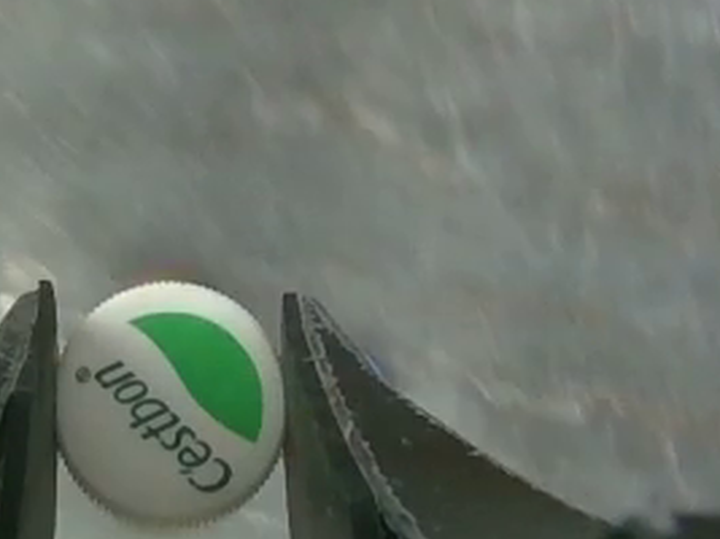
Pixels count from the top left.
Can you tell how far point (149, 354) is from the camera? Point (149, 354) sits about 122 millimeters away.
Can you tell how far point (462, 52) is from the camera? Point (462, 52) sits about 378 millimeters away.
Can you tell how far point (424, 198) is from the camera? Point (424, 198) sits about 372 millimeters away.
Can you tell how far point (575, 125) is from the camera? Point (575, 125) sits about 377 millimeters away.
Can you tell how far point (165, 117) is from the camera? Point (165, 117) sits about 371 millimeters away.
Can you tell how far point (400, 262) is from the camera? Point (400, 262) sits about 369 millimeters away.
